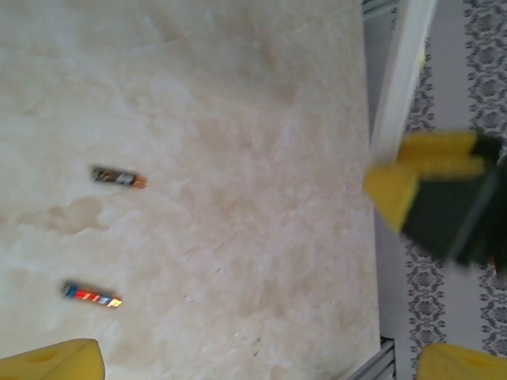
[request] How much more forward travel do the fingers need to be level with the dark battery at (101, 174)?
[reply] Approximately 20.2 cm.
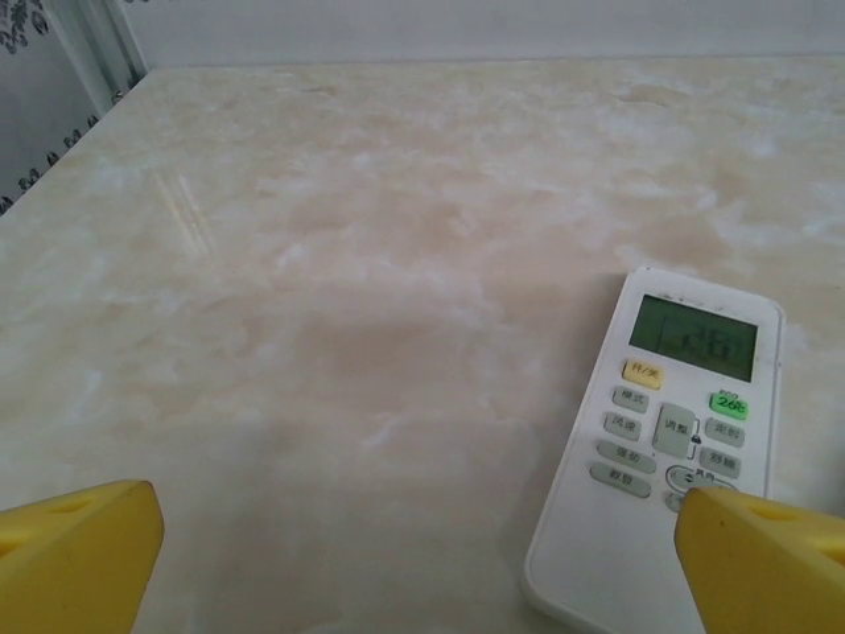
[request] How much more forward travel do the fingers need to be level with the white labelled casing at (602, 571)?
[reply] Approximately 2.1 cm.
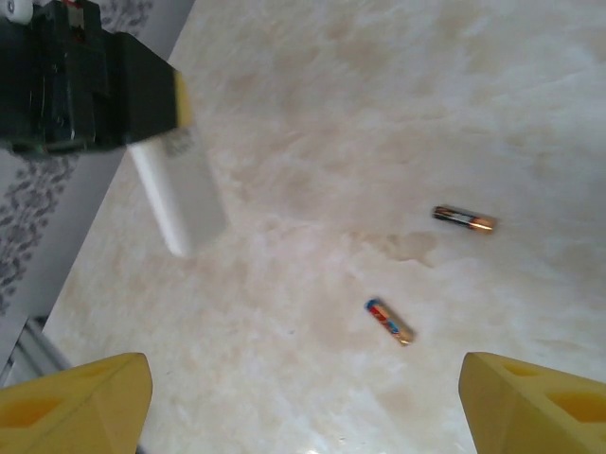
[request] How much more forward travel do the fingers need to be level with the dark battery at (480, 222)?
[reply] Approximately 16.9 cm.
